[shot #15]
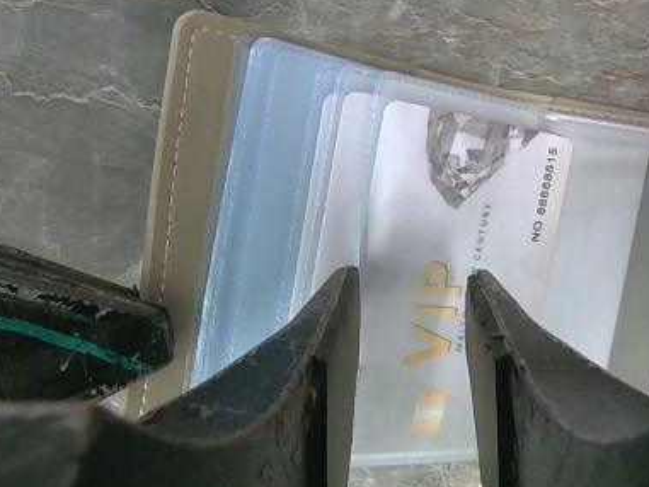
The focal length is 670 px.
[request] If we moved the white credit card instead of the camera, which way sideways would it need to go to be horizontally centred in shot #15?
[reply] left
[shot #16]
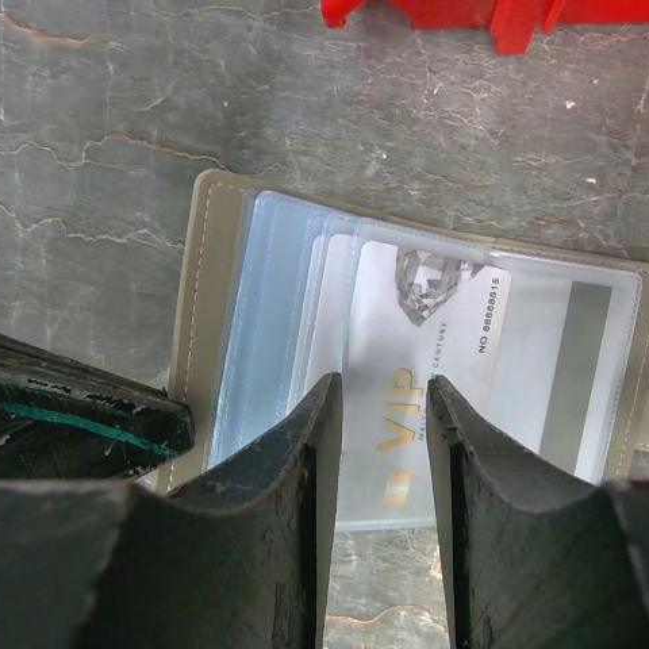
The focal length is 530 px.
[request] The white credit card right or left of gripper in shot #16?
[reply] right
